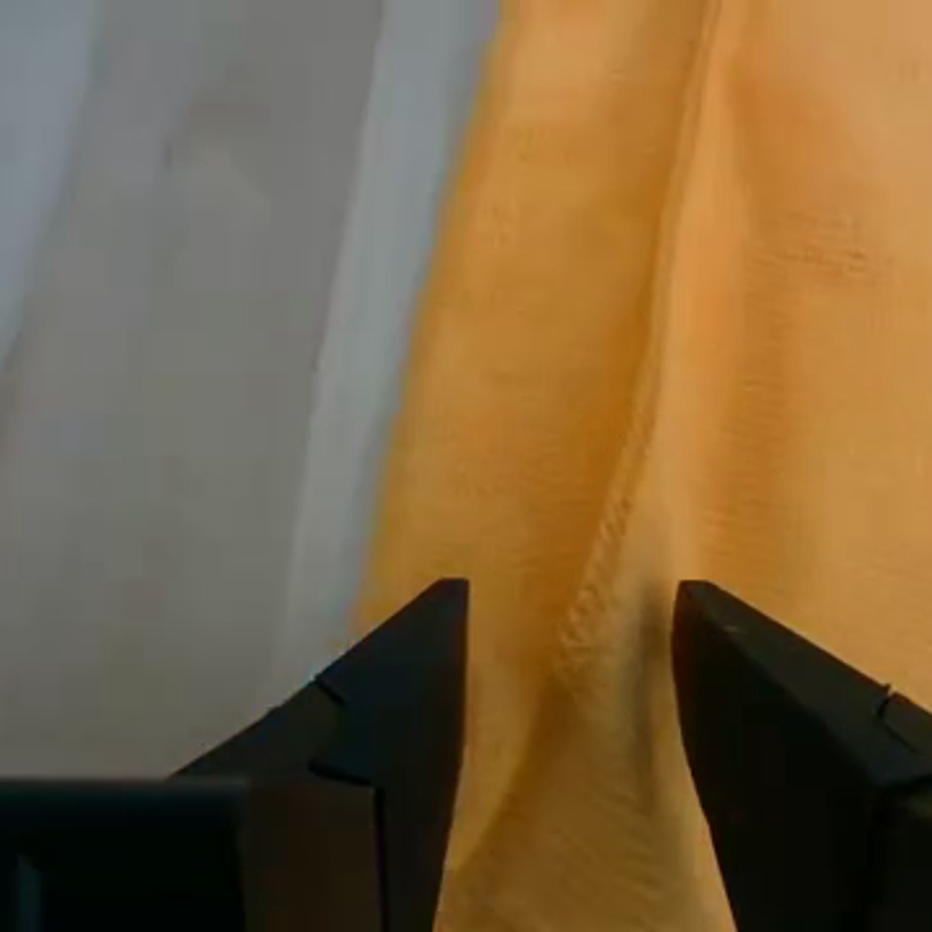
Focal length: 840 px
lateral and vertical gripper move to the cloth near x=568, y=658 - 0.1 centimeters to the left and 0.7 centimeters down
